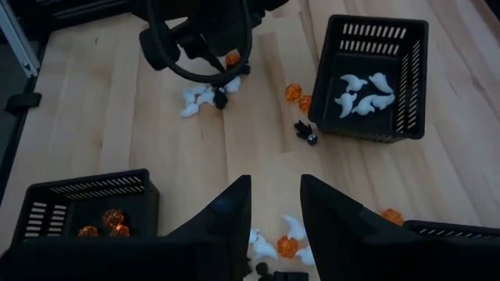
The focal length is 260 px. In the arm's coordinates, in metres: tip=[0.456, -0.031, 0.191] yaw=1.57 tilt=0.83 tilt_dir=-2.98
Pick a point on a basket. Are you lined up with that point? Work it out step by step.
Basket: at (372, 45)
Going straight down, the gripper lands at: (290, 234)
Error right in the image ≈ 0.123 m
Error up in the image ≈ 0.234 m
Image right, in the arm's axes = (cos(yaw), sin(yaw)) = (cos(1.57), sin(1.57)) = (0.001, 1.000)
Image up, in the arm's axes = (-sin(yaw), cos(yaw)) = (-1.000, 0.001)
Move = error right × image right + error up × image up = 0.123 × (0.001, 1.000) + 0.234 × (-1.000, 0.001) = (-0.234, 0.123) m
Goal = tip + move = (0.456, -0.031) + (-0.234, 0.123) = (0.222, 0.092) m
Length of the move = √((-0.234)² + 0.123²) = 0.264 m
Lined up (within 0.02 m)? 0.264 ≥ 0.02, so no
